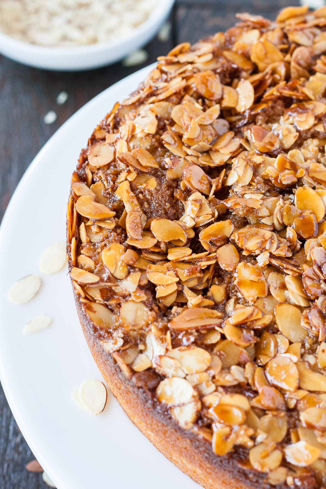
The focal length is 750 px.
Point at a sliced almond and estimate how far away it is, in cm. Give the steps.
Position in the image: (195, 319)
Edges: (169, 323), (221, 315)
Size in the image = √((221 - 169)² + (323 - 315)²) = 53 px
True size ≈ 2.2 cm
Depth = focal length × true size / size in the image = 750 × 2.2 / 53 = 31.1 cm
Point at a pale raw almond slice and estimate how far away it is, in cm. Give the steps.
Position in the image: (301, 454)
Edges: (284, 453), (319, 454)
Size in the image = √((319 - 284)² + (454 - 453)²) = 35 px
True size ≈ 1.3 cm
Depth = focal length × true size / size in the image = 750 × 1.3 / 35 = 27.9 cm
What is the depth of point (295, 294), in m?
0.32
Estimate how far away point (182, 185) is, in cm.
34.9
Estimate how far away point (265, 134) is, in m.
0.37
